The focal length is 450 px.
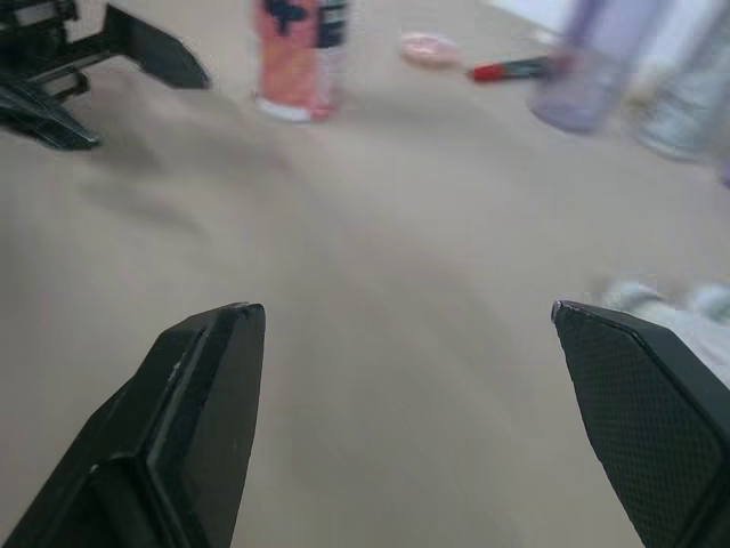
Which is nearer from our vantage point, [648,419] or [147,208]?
[648,419]

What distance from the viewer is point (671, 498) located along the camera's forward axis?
0.064m

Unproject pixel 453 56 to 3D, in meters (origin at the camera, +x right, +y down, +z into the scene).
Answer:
(0.091, -0.229, 0.463)

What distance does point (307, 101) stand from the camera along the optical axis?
333 mm

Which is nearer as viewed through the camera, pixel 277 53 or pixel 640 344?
pixel 640 344

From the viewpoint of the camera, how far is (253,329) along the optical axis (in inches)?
3.59

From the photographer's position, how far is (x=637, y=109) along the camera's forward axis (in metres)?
0.411

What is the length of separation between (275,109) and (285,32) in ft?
0.182

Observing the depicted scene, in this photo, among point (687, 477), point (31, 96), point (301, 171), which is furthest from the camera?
point (301, 171)

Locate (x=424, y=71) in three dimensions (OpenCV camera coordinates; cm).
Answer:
(5.7, -19.8, 42.9)

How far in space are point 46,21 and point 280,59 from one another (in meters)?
0.135

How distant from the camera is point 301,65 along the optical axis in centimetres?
31.4

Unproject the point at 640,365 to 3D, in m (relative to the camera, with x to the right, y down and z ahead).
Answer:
(0.044, 0.014, 0.071)

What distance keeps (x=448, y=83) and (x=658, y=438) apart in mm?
410

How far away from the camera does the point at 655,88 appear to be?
394 millimetres

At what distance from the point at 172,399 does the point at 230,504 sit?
0.023 meters

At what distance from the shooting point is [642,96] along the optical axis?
0.408 m

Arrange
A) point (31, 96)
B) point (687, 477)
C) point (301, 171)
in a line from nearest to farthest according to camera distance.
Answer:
1. point (687, 477)
2. point (31, 96)
3. point (301, 171)

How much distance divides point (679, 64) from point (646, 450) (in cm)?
42.2

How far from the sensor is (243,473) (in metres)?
0.079

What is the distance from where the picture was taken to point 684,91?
37.0cm

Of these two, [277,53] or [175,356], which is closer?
[175,356]
